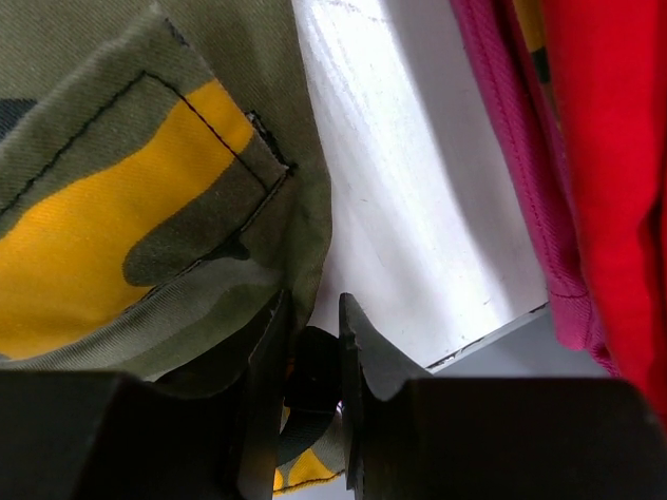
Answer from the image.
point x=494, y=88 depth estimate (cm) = 12
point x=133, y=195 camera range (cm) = 11
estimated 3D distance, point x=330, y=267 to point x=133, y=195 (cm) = 7
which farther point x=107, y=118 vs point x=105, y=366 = point x=105, y=366
